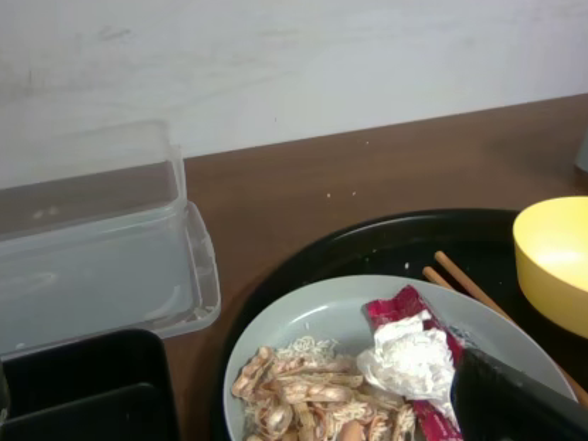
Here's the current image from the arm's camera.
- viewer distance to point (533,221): 35.8cm
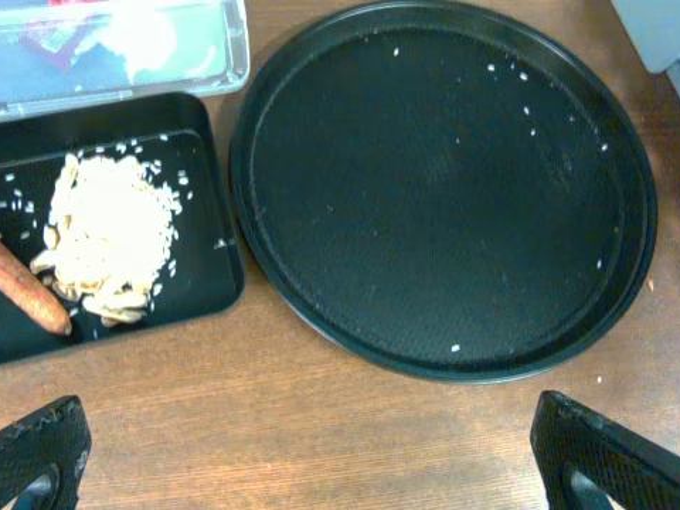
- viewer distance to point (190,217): 36.4cm
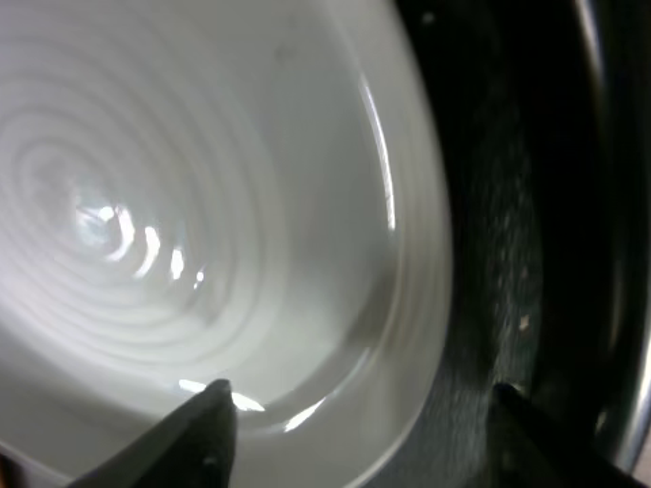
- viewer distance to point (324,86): 8.4cm
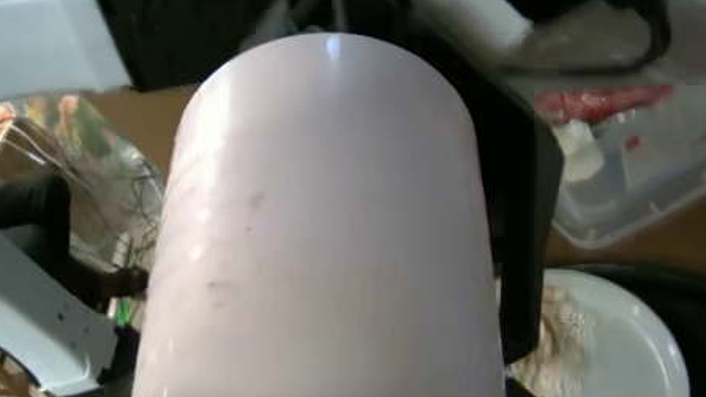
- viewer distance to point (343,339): 6.8cm
